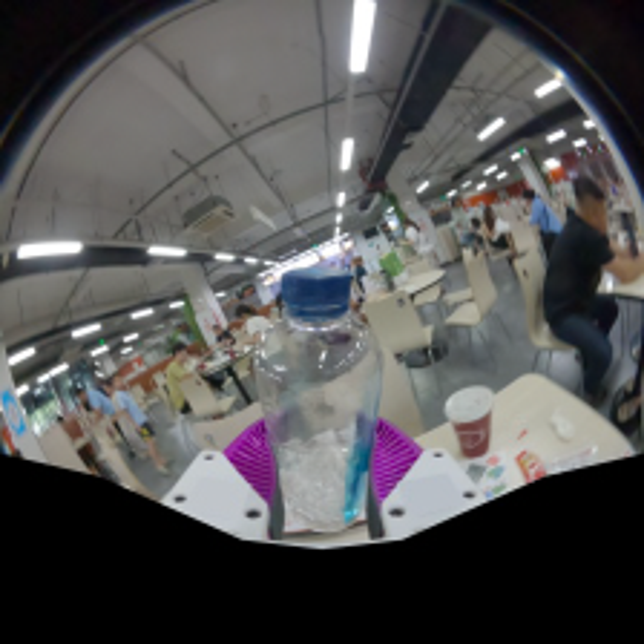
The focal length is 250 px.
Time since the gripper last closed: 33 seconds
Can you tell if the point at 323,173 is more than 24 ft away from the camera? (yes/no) No
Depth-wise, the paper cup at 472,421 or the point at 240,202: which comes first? The paper cup at 472,421
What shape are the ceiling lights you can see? They are long, thin rectangles.
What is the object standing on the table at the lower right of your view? It is a red and white paper cup.
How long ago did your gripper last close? 33 seconds ago
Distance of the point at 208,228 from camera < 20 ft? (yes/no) Yes
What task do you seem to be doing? You seem to be gripping a clear plastic bottle to pick it up or move it.
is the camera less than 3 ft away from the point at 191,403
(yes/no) No
